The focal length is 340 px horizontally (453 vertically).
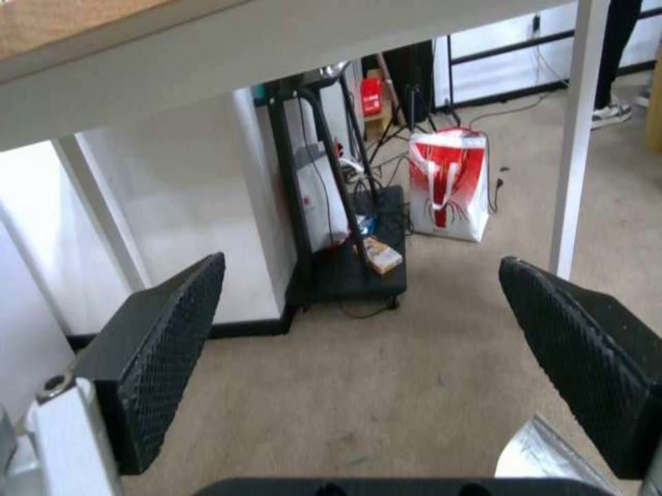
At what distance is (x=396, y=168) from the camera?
1915 mm

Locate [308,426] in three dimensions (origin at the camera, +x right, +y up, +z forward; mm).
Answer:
(-56, -333, 838)

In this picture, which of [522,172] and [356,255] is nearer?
[356,255]

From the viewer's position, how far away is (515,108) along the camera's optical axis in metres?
2.416

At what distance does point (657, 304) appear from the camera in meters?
0.870

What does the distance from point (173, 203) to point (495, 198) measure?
1.304m

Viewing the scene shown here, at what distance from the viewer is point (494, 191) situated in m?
1.539

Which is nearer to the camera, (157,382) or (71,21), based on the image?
(157,382)

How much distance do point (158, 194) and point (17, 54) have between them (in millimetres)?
861

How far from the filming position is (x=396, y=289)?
1.056 m

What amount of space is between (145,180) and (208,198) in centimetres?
19.4

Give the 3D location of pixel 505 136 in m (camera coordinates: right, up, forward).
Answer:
(1.067, 0.522, 2.036)

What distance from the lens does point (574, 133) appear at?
645 millimetres

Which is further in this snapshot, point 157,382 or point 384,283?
point 384,283

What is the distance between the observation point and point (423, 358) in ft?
3.016

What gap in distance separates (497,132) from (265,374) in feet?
6.118

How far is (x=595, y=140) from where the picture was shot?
5.613 ft

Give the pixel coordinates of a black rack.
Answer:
[345,207]
